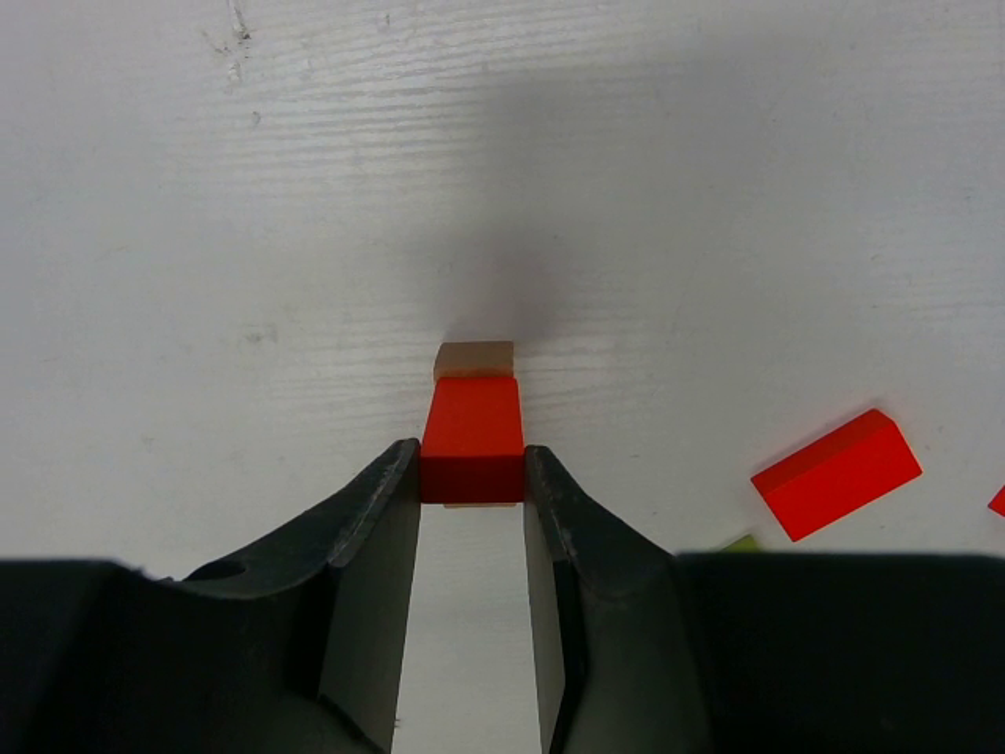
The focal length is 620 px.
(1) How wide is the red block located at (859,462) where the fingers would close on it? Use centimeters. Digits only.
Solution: 2.7
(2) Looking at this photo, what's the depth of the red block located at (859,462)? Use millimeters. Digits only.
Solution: 209
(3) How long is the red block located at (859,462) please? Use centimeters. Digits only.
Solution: 4.9
